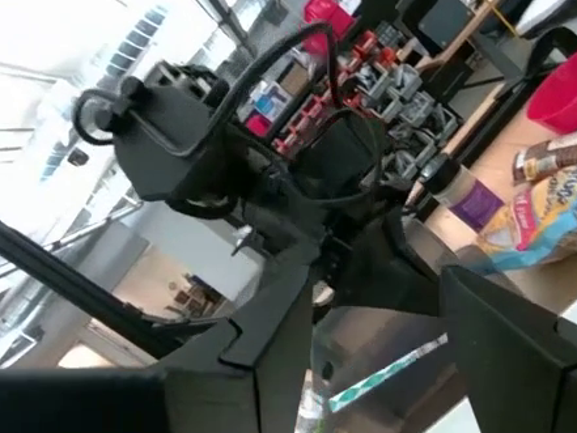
Which way the snack bag at (x=560, y=213) moves to reach the purple-labelled jar, left or right in the image: left.
the snack bag at (x=560, y=213) is the destination; in depth from the camera, the purple-labelled jar goes closer
